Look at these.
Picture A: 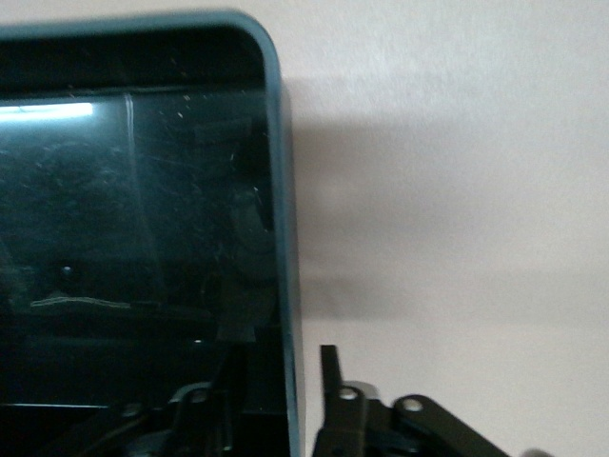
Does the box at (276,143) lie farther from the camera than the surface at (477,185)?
No
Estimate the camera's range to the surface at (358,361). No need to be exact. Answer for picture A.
25 centimeters
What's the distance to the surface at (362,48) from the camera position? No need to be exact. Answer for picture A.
19 centimeters
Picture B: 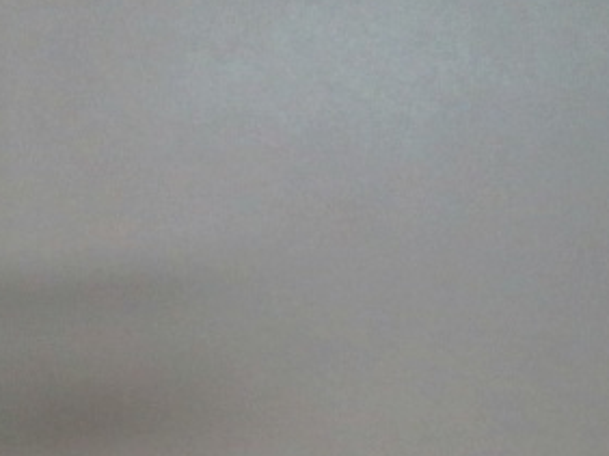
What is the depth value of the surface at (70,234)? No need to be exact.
60 centimeters
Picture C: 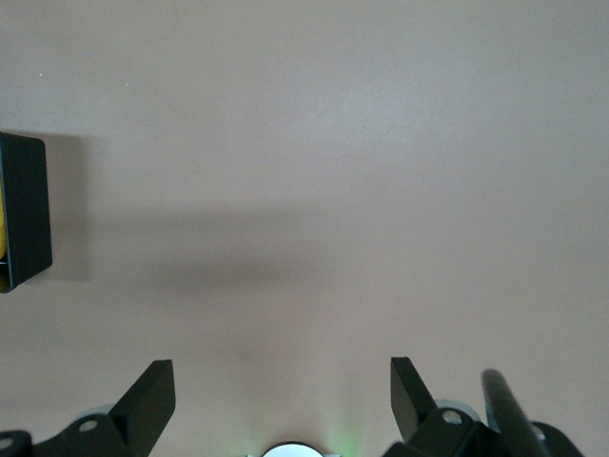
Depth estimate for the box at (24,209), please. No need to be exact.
55 centimeters
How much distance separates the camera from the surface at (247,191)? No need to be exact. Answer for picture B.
61 centimeters
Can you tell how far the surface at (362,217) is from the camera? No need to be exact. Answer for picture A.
22 centimeters
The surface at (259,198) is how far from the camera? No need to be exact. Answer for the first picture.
21 centimeters
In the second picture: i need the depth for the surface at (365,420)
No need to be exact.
64 centimeters
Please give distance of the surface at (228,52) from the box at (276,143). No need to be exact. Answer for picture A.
4 centimeters
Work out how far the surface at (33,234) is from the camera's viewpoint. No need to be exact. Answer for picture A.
23 centimeters
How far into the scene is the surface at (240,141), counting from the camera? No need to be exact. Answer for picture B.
61 centimeters
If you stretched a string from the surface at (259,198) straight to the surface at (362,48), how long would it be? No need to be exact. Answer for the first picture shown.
10 centimeters
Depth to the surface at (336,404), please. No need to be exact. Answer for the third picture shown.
70 centimeters
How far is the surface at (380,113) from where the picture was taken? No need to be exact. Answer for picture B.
62 centimeters
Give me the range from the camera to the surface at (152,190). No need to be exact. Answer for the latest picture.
62 centimeters
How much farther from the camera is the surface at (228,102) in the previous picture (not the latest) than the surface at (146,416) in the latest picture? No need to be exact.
48 centimeters
